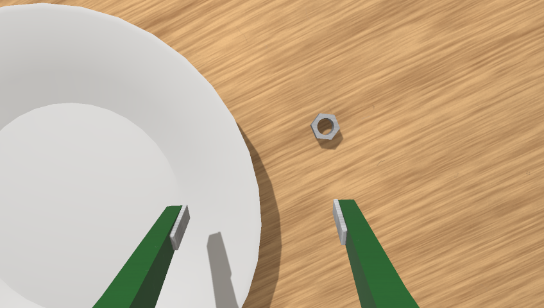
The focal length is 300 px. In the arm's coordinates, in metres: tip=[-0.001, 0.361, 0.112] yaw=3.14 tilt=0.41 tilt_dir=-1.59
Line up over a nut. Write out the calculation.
Nut: pixel (334, 126)
Spot straight below the gripper: (263, 192)
Offset right in the image ≈ 0.039 m
Offset up in the image ≈ 0.034 m
Image right, in the arm's axes = (cos(yaw), sin(yaw)) = (cos(3.14), sin(3.14)) = (-1.000, 0.002)
Image up, in the arm's axes = (-sin(yaw), cos(yaw)) = (-0.002, -1.000)
Move = offset right · image right + offset up · image up = 0.039 · (-1.000, 0.002) + 0.034 · (-0.002, -1.000) = (-0.039, -0.034) m
Goal = tip + move = (-0.001, 0.361) + (-0.039, -0.034) = (-0.040, 0.327) m
Length of the move = √((-0.039)² + (-0.034)²) = 0.052 m
Lined up before the move (within 0.02 m)? 0.052 ≥ 0.02, so no
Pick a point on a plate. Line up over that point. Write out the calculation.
Plate: pixel (115, 163)
Spot straight below the gripper: (263, 192)
Offset right in the image ≈ -0.078 m
Offset up in the image ≈ 0.019 m
Image right, in the arm's axes = (cos(yaw), sin(yaw)) = (cos(3.14), sin(3.14)) = (-1.000, 0.002)
Image up, in the arm's axes = (-sin(yaw), cos(yaw)) = (-0.002, -1.000)
Move = offset right · image right + offset up · image up = -0.078 · (-1.000, 0.002) + 0.019 · (-0.002, -1.000) = (0.078, -0.019) m
Goal = tip + move = (-0.001, 0.361) + (0.078, -0.019) = (0.077, 0.342) m
Length of the move = √(0.078² + (-0.019)²) = 0.080 m
Lined up before the move (within 0.02 m)? 0.080 ≥ 0.02, so no
